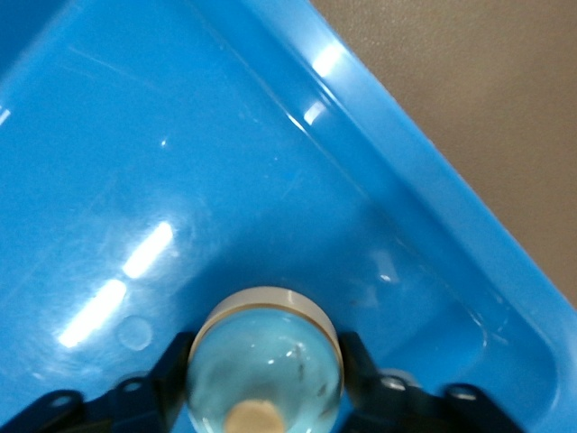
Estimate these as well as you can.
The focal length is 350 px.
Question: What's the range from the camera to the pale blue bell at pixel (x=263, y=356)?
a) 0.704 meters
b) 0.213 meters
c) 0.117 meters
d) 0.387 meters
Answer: c

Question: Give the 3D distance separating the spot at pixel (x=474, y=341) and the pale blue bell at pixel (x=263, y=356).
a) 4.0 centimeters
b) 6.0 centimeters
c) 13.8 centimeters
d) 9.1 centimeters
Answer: d

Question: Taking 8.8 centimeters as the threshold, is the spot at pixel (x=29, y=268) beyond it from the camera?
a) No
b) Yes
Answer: b

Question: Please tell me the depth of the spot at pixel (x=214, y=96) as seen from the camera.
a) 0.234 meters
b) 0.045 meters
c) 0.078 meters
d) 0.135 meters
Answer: d

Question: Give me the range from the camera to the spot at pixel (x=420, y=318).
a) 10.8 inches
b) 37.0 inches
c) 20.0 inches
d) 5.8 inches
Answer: d

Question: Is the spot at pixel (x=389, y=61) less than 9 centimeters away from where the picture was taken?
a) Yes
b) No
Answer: b

